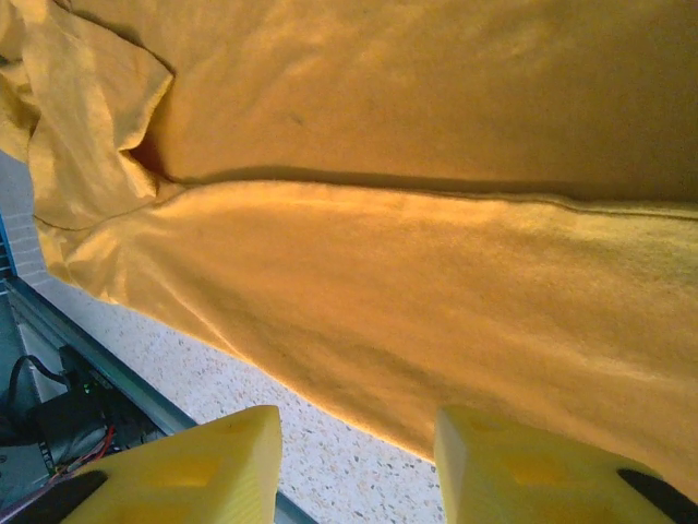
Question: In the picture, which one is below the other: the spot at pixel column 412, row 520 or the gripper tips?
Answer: In the picture, the spot at pixel column 412, row 520 is below the gripper tips.

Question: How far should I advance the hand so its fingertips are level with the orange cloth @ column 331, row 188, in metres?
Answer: The approach-axis offset between the TCP and the orange cloth @ column 331, row 188 is 0.100 metres.

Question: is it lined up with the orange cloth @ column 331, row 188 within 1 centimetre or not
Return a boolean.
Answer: False

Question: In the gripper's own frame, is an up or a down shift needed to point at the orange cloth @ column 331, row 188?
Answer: For pointing at the orange cloth @ column 331, row 188, the required vertical shift in the gripper frame is up.

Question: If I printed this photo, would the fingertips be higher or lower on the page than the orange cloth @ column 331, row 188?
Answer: The fingertips are lower in the photo.

